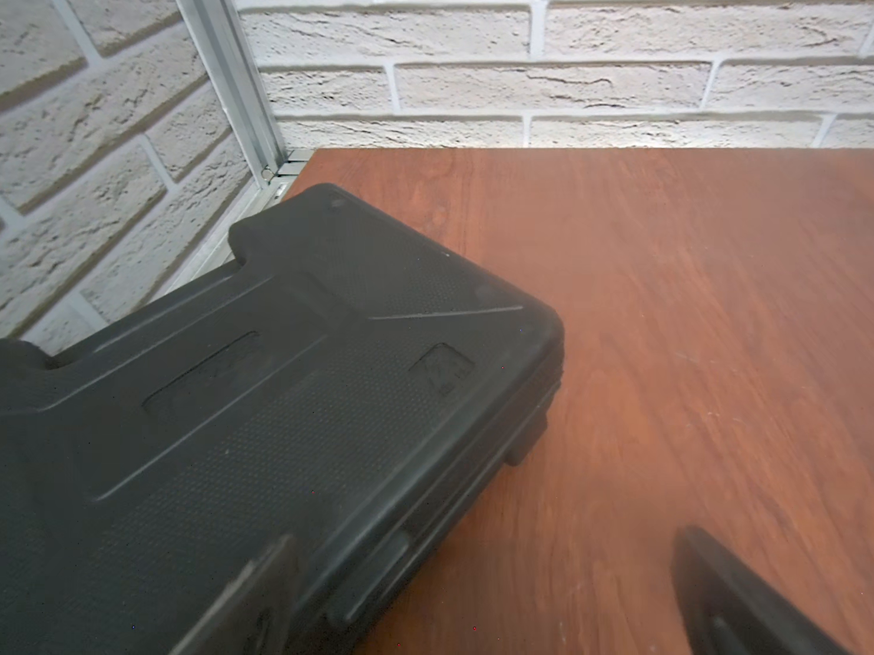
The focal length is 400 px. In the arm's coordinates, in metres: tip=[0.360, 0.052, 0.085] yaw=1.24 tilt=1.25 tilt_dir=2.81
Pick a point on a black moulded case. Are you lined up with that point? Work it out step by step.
Black moulded case: pixel (200, 485)
Spot straight below the gripper: (489, 615)
Offset right in the image ≈ -0.093 m
Offset up in the image ≈ 0.023 m
Image right, in the arm's axes = (cos(yaw), sin(yaw)) = (cos(1.24), sin(1.24)) = (0.325, 0.946)
Image up, in the arm's axes = (-sin(yaw), cos(yaw)) = (-0.946, 0.325)
Move = offset right · image right + offset up · image up = -0.093 · (0.325, 0.946) + 0.023 · (-0.946, 0.325) = (-0.052, -0.081) m
New position = tip + move = (0.360, 0.052) + (-0.052, -0.081) = (0.308, -0.029) m
Distance to move = √((-0.052)² + (-0.081)²) = 0.096 m
Lined up (within 0.02 m)? 0.096 ≥ 0.02, so no
